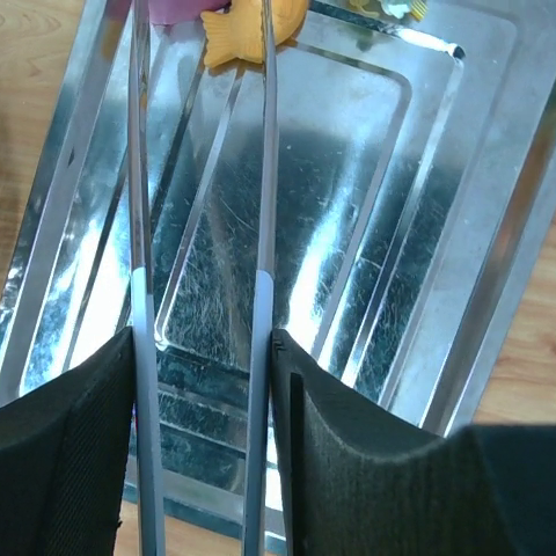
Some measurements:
left/right shift for the tray located at (437, 109) (centimetres; count right as positive):
+11.4
the tray located at (437, 109) distance along gripper axis (centimetres):
14.9
